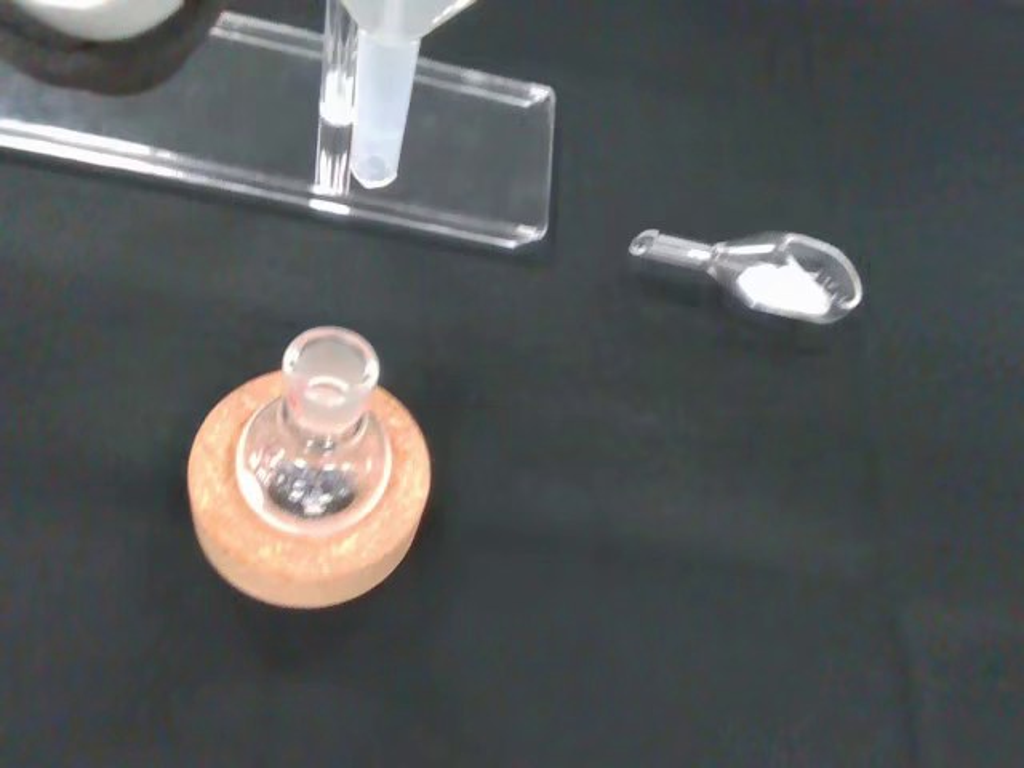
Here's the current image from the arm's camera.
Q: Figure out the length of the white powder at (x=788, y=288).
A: It measures roughly 4.0 centimeters.
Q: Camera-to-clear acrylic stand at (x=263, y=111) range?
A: It's about 43.7 centimeters away.
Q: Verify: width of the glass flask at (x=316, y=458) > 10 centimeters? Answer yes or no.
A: No
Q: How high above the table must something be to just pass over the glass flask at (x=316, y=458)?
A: It reaches 8.3 centimeters.
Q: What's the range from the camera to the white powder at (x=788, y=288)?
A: 44.7 centimeters.
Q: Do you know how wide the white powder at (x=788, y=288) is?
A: Looks like 2.1 centimeters.
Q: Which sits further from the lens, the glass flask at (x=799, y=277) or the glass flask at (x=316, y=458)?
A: The glass flask at (x=799, y=277) is the farther one.
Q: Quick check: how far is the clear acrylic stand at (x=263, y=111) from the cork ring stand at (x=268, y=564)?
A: 22.4 centimeters or so.
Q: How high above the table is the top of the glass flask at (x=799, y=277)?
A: Its top is 2.1 centimeters up.
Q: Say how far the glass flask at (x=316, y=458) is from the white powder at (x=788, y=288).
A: roughly 24.2 centimeters
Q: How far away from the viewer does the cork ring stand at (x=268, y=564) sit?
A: 30.6 centimeters.
